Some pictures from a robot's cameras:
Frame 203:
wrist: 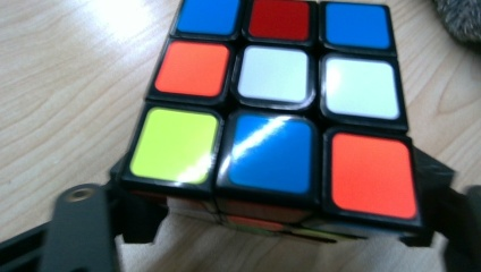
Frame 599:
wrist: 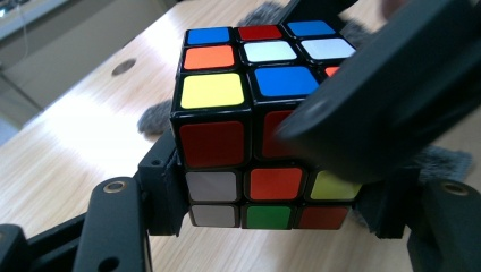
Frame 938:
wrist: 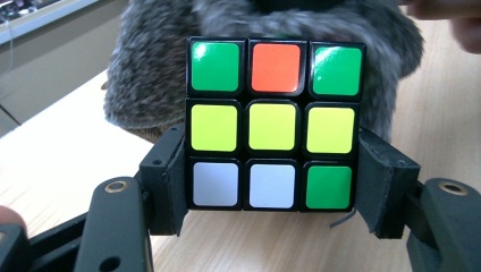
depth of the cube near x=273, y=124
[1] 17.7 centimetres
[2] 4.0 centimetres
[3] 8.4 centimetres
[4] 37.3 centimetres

3

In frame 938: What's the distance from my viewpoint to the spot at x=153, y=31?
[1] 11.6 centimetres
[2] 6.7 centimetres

1

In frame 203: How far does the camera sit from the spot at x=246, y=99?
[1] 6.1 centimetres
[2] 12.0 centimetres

1

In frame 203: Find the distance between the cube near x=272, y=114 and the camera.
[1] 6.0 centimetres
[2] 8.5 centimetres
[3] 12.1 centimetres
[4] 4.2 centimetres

1

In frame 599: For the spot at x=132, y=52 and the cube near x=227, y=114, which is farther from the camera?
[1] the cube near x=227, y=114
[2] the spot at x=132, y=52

2

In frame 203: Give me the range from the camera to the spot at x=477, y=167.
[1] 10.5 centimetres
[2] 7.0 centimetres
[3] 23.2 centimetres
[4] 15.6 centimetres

1

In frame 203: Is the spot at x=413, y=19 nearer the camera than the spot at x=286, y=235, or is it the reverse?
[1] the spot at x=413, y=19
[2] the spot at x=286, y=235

2

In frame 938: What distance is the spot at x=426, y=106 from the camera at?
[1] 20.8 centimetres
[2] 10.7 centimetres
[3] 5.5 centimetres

1

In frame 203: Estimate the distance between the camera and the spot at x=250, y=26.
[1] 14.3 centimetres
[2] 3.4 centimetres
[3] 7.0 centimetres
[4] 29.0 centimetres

3

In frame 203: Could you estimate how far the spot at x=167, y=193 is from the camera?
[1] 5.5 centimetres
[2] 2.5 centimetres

1

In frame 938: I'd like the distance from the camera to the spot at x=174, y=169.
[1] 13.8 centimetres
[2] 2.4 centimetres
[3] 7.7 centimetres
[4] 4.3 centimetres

3

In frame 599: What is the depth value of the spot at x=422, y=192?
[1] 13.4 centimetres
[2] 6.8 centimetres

2

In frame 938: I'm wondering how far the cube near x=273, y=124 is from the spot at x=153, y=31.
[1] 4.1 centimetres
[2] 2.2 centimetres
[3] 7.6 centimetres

3

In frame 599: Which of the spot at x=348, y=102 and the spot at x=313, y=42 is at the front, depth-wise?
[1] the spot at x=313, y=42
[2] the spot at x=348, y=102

2

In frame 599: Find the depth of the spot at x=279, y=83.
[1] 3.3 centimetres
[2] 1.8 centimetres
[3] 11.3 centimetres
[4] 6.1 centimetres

4

